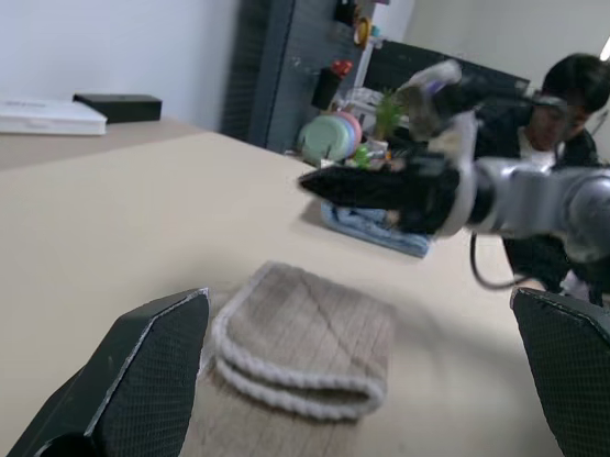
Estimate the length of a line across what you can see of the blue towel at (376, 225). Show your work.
Real size ≈ 14.4 cm
Endpoints: (321, 208), (428, 242)
Apparent size = √((428 - 321)² + (242 - 208)²) = 112 px
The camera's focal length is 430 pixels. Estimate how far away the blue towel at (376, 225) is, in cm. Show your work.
Distance from the camera = focal length · real size / apparent size = 430 · 14.4 / 112 = 55.3 cm
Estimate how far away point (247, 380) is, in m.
0.260
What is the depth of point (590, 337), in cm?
7.3
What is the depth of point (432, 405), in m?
0.298
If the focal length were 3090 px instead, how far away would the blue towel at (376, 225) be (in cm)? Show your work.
Distance from the camera = focal length · real size / apparent size = 3090 · 14.4 / 112 = 397.3 cm
